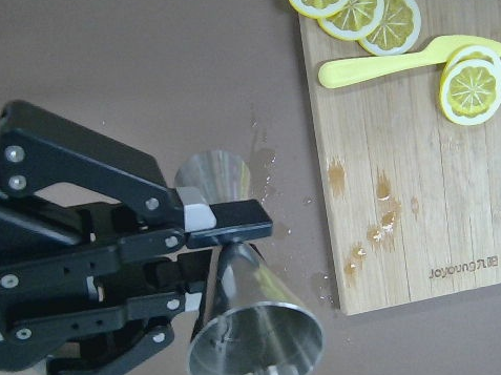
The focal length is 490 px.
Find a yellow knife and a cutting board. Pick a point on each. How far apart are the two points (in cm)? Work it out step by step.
Yellow knife: pixel (347, 71), depth ≈ 41.1 cm
Cutting board: pixel (442, 208), depth ≈ 45.0 cm
Gap in the image plane ≈ 15.0 cm
Depth gap = 45.0 - 41.1 = 3.9 cm
Total distance = sqrt(gap in the image plane^2 + depth gap^2) = sqrt(15.0^2 + 3.9^2) = 15.5 cm
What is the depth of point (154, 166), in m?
0.191
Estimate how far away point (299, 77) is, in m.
0.432
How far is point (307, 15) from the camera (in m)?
0.402
